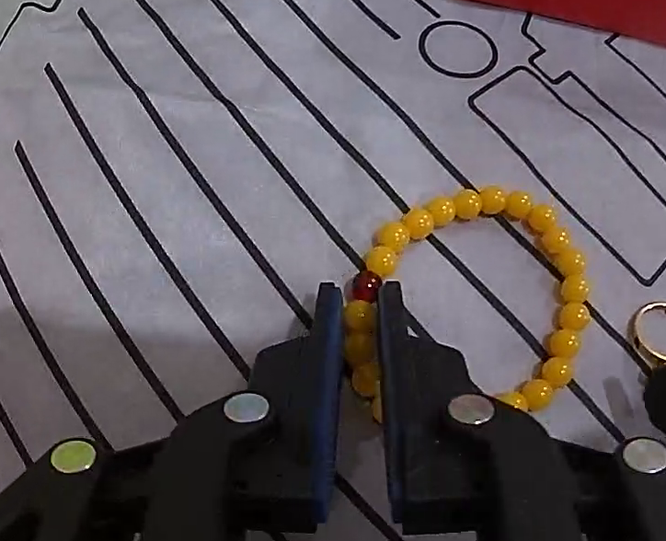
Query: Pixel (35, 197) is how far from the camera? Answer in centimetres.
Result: 13.3 cm.
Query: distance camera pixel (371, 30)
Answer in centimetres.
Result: 16.1 cm.
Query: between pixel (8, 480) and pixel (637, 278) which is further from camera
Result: Pixel (637, 278).
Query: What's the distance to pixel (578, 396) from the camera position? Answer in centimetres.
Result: 12.9 cm.
